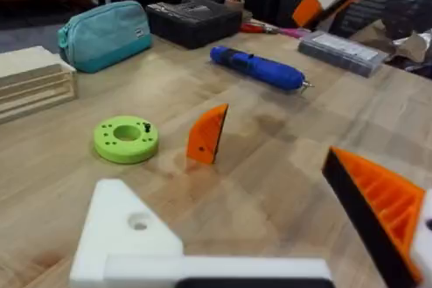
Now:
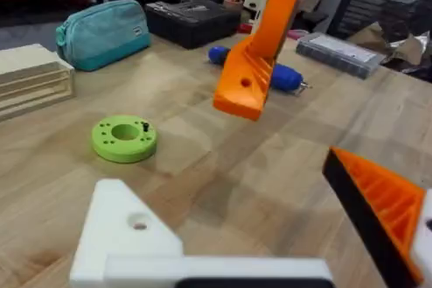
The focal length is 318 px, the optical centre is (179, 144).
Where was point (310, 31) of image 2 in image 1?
[313, 29]
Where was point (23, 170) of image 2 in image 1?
[25, 171]
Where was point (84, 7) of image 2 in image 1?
[86, 9]
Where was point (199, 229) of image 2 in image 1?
[201, 230]
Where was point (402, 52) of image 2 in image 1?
[406, 50]
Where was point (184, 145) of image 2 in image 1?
[185, 146]
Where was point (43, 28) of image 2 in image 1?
[45, 30]
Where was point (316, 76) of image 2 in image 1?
[318, 75]
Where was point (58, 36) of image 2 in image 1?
[60, 38]
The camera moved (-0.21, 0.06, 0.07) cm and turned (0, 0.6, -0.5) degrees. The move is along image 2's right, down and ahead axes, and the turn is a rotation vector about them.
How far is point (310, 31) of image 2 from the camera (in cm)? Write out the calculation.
Match in image 1: (313, 29)
Lens distortion: small
With the camera's turn undone = (313, 29) rotated by (0, -0.6, 0.5) degrees = (310, 31)
Parallax in x = 310 - 310 = 0 px, too small to triangulate
Depth ≈ 156.5 cm
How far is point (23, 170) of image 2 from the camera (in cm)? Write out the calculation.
Match in image 1: (25, 171)
Lens distortion: small
With the camera's turn undone = (25, 171) rotated by (0, -0.6, 0.5) degrees = (21, 170)
Parallax in x = 21 - 23 = -2 px, too small to triangulate
Depth ≈ 38.2 cm
